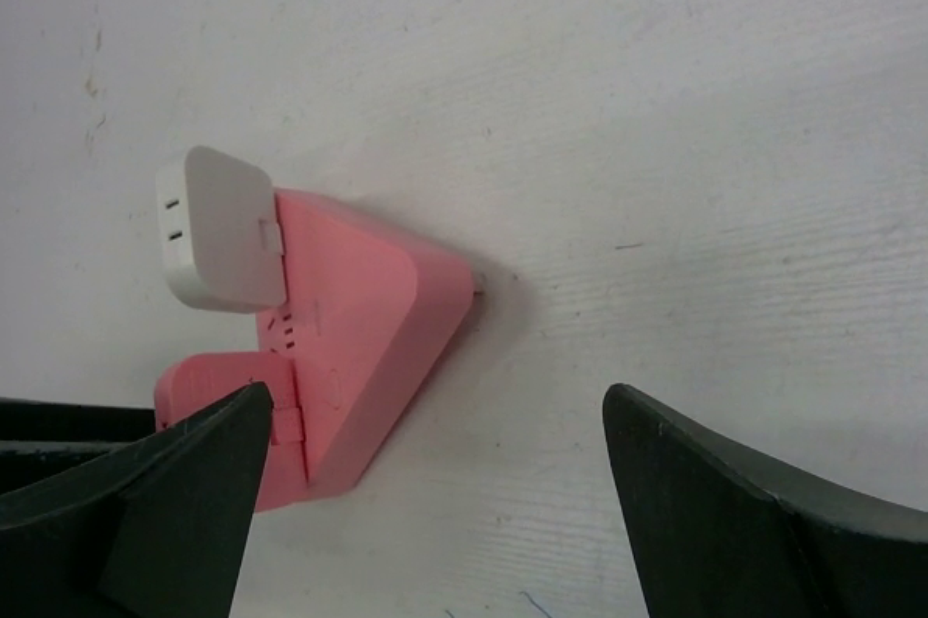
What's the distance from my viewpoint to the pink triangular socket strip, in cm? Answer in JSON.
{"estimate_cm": 22.9}
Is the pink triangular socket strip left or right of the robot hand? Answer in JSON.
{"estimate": "left"}
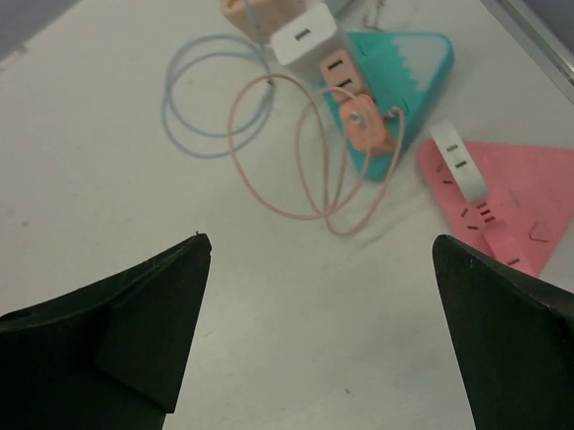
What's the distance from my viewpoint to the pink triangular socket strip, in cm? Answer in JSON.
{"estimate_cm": 29.2}
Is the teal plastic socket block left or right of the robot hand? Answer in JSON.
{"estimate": "right"}
